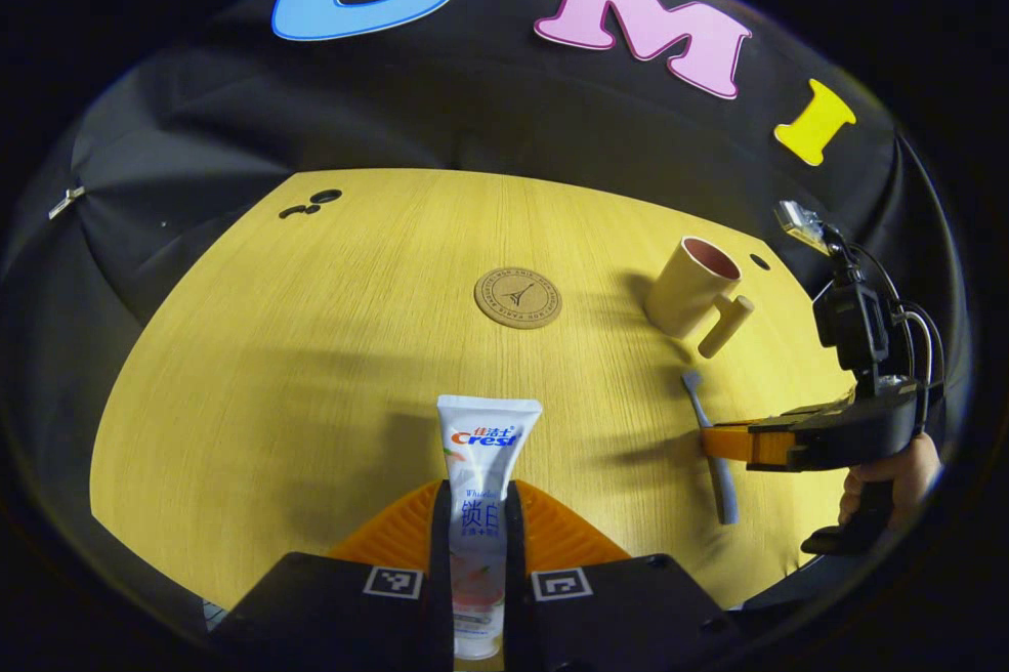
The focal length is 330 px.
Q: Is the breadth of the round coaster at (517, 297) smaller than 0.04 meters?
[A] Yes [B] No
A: [B]
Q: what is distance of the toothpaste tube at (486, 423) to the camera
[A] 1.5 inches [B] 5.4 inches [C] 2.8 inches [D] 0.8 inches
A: [B]
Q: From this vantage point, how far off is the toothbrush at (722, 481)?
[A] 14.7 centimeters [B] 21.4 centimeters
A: [B]
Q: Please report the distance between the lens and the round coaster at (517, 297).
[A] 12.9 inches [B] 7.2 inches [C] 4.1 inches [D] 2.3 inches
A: [A]
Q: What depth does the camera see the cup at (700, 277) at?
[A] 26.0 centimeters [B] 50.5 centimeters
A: [A]
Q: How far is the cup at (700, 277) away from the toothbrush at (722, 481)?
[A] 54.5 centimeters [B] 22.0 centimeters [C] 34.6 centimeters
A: [B]
